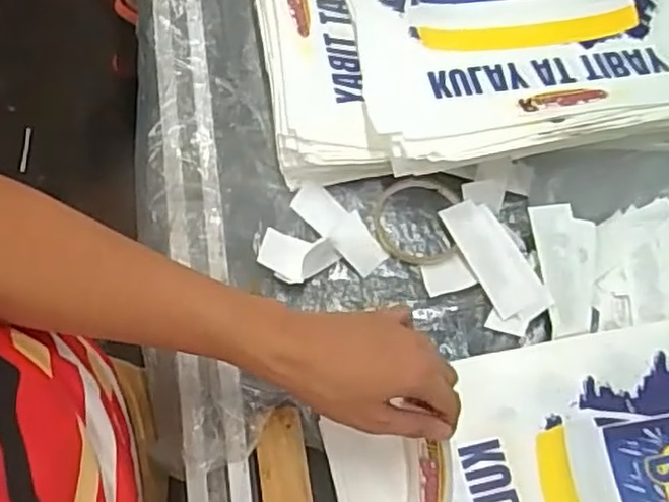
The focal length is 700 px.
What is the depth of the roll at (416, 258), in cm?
64.2
